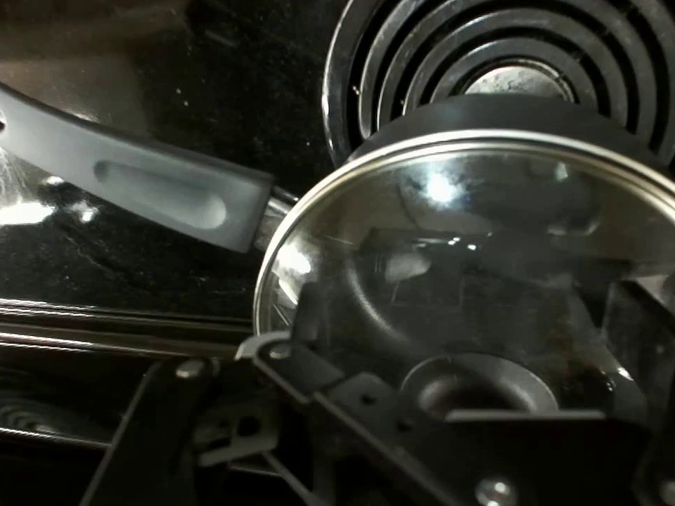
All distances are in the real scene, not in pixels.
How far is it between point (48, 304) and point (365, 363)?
309 mm

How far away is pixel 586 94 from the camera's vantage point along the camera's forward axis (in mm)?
221

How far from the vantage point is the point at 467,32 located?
22.5 cm

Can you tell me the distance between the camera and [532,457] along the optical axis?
0.279ft

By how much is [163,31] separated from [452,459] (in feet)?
0.891

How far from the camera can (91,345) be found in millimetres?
410

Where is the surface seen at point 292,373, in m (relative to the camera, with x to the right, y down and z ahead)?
(-0.009, 0.026, 0.110)

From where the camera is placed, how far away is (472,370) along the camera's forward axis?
16.7 centimetres

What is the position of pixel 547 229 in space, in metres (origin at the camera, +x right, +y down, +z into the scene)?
(0.073, -0.008, 0.175)

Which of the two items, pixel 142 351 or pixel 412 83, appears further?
pixel 142 351

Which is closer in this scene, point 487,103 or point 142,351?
point 487,103

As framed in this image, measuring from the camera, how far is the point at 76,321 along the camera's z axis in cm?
41.4

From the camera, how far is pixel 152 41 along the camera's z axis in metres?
0.282

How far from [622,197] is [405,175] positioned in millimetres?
68

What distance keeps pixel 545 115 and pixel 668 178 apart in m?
0.047

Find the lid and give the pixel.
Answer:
[490,239]

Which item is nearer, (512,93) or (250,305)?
(512,93)

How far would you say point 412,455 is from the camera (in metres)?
0.078
